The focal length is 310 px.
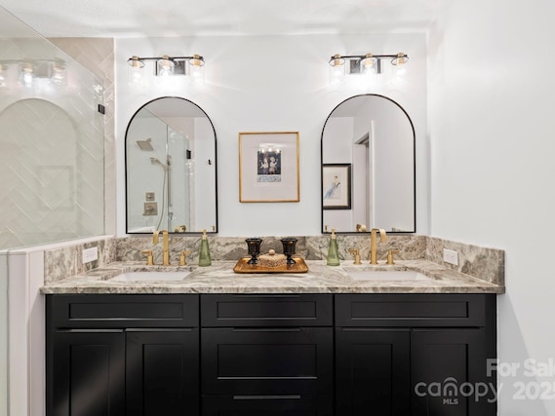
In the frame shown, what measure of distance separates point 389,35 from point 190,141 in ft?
5.17

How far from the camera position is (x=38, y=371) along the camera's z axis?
152 cm

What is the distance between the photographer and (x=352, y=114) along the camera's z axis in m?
2.13

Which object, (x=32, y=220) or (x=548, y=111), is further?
(x=32, y=220)

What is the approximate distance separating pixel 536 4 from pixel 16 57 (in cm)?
255

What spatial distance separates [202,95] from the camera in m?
2.17

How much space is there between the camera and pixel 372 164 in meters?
2.12

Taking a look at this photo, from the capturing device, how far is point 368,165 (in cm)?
212

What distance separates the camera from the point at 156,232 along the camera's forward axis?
2.01 metres

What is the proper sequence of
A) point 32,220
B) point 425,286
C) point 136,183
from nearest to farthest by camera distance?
point 425,286
point 32,220
point 136,183

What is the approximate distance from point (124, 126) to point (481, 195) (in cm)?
228

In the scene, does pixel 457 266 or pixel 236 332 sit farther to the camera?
pixel 457 266

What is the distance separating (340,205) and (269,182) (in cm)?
52

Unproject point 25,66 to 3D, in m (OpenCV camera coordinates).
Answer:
(-1.45, -0.81, 1.76)

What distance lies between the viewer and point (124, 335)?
1517 mm

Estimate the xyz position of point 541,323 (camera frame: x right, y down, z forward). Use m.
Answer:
(1.05, 0.46, 1.23)

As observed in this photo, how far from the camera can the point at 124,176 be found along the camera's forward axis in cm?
219

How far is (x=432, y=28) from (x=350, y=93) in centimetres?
67

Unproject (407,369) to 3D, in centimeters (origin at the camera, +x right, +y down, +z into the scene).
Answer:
(62, 78, 149)

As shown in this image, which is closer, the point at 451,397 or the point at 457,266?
the point at 451,397

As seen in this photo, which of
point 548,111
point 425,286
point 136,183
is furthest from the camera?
point 136,183

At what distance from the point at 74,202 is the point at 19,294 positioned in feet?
2.29

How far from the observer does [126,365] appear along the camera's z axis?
1.51 metres
